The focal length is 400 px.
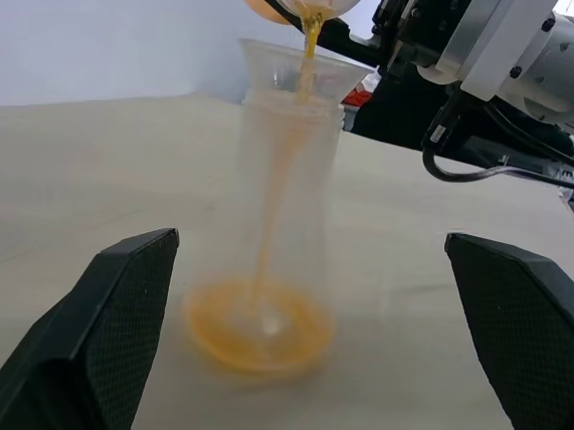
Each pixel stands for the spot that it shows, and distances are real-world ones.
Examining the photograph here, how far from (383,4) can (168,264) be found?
175mm

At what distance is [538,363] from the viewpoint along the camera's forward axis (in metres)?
0.066

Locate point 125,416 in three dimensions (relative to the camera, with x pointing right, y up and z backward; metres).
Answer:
(-0.029, -0.036, -0.069)

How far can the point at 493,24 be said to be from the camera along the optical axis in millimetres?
172

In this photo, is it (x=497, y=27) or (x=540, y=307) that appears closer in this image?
(x=540, y=307)

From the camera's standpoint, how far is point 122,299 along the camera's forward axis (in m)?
0.067

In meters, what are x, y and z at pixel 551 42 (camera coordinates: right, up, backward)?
(0.121, 0.079, -0.180)

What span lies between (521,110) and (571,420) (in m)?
0.203

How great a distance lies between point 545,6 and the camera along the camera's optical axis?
15.5cm

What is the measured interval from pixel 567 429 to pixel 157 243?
82mm

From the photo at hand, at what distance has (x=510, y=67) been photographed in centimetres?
16.7

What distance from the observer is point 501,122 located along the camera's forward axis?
245mm

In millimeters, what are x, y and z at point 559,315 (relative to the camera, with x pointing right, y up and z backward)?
(44, -16, -63)

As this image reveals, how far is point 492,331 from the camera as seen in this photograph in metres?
0.080

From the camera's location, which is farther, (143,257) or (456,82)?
(456,82)

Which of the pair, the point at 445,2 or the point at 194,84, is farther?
the point at 194,84

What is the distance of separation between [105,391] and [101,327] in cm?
1.1

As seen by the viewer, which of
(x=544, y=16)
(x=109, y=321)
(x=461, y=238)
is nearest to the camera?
(x=109, y=321)

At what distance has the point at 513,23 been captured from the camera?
165 mm

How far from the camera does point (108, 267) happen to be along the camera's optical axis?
71mm

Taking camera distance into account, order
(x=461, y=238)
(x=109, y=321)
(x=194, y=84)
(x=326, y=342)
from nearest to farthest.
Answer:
(x=109, y=321), (x=461, y=238), (x=326, y=342), (x=194, y=84)

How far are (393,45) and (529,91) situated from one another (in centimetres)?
7.3
